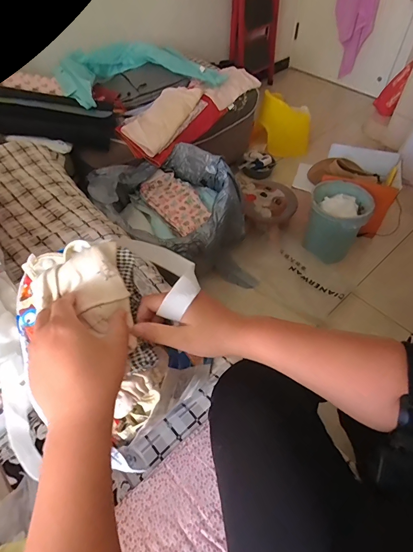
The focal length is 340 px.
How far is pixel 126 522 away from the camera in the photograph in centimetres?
47.9

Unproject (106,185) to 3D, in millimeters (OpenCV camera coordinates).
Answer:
(-340, -308, 1136)

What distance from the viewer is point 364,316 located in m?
1.334

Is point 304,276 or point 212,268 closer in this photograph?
point 212,268

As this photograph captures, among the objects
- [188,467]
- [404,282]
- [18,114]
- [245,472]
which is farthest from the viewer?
[404,282]

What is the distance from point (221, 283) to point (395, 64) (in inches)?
81.97

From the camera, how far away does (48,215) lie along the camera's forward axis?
88.9cm

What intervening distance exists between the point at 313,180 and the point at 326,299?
0.593 meters

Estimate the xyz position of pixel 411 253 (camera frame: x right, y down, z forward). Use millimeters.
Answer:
(985, -107, 1614)

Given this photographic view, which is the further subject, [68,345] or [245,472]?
[245,472]

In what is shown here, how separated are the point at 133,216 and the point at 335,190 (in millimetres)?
856

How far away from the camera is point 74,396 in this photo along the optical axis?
25.1 cm

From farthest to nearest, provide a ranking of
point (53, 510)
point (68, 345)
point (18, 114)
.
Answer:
1. point (18, 114)
2. point (68, 345)
3. point (53, 510)

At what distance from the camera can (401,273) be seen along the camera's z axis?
1624mm

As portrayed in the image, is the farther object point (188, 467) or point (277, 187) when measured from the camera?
point (277, 187)

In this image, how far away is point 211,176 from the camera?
49.20 inches

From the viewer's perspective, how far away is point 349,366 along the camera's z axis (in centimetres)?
30.6

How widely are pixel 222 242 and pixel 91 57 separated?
115.6 centimetres

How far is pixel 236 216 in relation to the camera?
1274mm

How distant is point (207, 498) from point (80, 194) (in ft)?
2.696

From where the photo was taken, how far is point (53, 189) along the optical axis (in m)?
0.944

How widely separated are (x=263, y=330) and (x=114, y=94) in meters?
1.568

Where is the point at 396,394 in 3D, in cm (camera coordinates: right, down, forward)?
(16.4, 10.2, 29.0)
